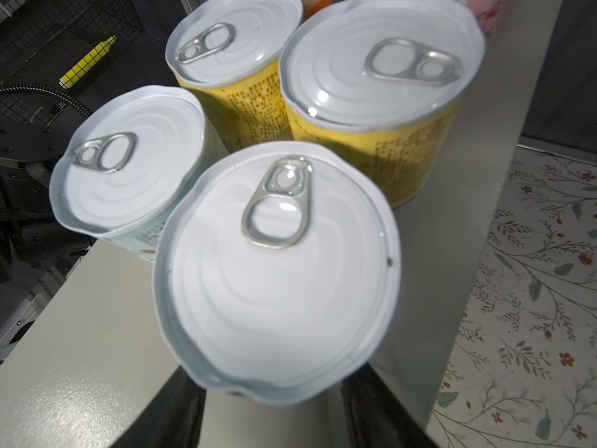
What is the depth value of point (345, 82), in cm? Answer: 10.0
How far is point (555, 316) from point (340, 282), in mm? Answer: 514
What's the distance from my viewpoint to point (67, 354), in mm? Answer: 134
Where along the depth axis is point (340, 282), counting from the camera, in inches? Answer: 2.8
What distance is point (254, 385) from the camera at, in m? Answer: 0.063
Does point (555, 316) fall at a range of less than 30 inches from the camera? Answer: Yes.
